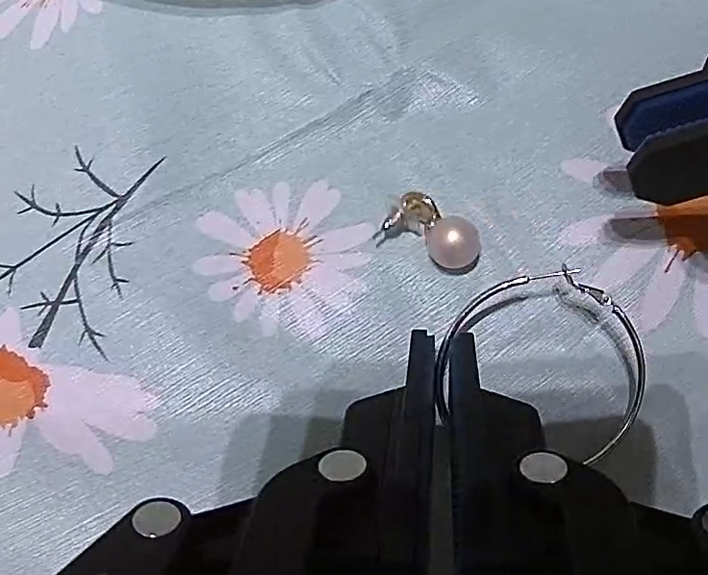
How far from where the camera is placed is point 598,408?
0.118 metres

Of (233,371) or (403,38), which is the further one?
(403,38)

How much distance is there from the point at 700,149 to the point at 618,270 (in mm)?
40

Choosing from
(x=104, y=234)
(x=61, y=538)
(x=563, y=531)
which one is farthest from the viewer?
(x=104, y=234)

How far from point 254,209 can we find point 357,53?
5.2 centimetres

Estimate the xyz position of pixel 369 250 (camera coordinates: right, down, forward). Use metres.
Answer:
(0.004, -0.008, 0.133)

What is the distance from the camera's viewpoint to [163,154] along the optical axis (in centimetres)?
14.2

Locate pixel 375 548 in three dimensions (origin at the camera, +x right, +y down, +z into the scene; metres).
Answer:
(0.002, 0.034, 0.073)

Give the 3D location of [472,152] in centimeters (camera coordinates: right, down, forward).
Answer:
(2.9, -3.3, 13.9)

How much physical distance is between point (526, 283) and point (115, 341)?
93 mm

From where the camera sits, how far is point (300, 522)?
74mm

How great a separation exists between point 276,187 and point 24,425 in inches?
3.30

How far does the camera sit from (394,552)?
0.236 feet

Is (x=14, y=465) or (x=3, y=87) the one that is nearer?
(x=14, y=465)

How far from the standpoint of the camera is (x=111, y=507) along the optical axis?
11.5cm

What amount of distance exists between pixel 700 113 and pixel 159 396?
0.127 meters

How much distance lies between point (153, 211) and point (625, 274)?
11.2 cm

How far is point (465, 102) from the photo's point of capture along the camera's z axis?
0.144 m

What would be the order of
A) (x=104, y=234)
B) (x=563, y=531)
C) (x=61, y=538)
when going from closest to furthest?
(x=563, y=531), (x=61, y=538), (x=104, y=234)

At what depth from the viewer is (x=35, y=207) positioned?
0.138 meters

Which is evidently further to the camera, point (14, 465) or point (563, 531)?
point (14, 465)

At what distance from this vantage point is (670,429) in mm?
115

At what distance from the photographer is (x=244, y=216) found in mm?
137
